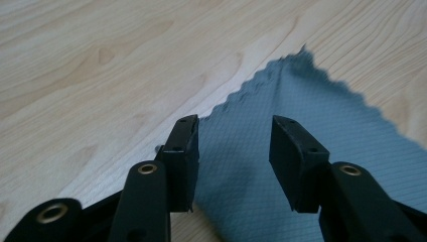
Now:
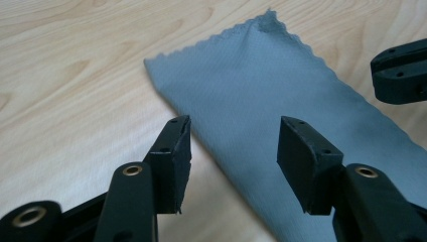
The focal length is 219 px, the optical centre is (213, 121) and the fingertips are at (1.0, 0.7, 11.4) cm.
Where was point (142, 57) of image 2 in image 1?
[159, 135]
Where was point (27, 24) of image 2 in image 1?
[26, 97]
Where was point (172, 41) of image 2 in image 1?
[194, 108]
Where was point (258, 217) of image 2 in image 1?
out of view
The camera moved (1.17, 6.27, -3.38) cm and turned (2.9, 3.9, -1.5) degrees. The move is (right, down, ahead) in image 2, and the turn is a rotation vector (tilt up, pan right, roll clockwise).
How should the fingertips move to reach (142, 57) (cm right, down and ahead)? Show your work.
In image 1: (159, 135)
Lens distortion: small
Without the rotation = (159, 135) rotated by (-2.9, -3.9, 1.5) degrees = (142, 145)
Parallax in y = 145 − 57 = 88 px
Pixels from centre = 145 − 121 = 24 px
Depth = (focal length × move down − pixels from centre × move ahead) ÷ parallax = (219 × 6.27 − 24 × (-3.38)) ÷ 88 = (1373.13 − (-81.12)) ÷ 88 = 1454.25 ÷ 88 = 16.5 cm
Right of the camera = (x − centre x) × depth ÷ focal length = (142 − 213) × 16.5 ÷ 219 = -5.3 cm
Down from the camera = (y − centre y) × depth ÷ focal length = (57 − 121) × 16.5 ÷ 219 = -4.8 cm
From the fingertips = (right, down, depth) − fingertips = (-5.3, -4.8, 16.5) − (1.0, 0.7, 11.4) = (-6.3, -5.5, 5.1) cm
Between the fingers? no
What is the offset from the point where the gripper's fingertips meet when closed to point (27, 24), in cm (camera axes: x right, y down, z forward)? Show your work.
In image 1: (26, 97)
Lens distortion: small
Without the rotation = (26, 97) rotated by (-2.9, -3.9, 1.5) degrees = (0, 102)
Parallax in y = 102 − 24 = 78 px
Pixels from centre = 102 − 121 = -19 px
Depth = (focal length × move down − pixels from centre × move ahead) ÷ parallax = (219 × 6.27 − (-19) × (-3.38)) ÷ 78 = (1373.13 − 64.22) ÷ 78 = 1308.91 ÷ 78 = 16.8 cm
Right of the camera = (x − centre x) × depth ÷ focal length = (27 − 213) × 16.8 ÷ 219 = -14.3 cm
Down from the camera = (y − centre y) × depth ÷ focal length = (24 − 121) × 16.8 ÷ 219 = -7.4 cm
From the fingertips = (right, down, depth) − fingertips = (-14.3, -7.4, 16.8) − (1.0, 0.7, 11.4) = (-15.3, -8.1, 5.4) cm
Between the fingers? no
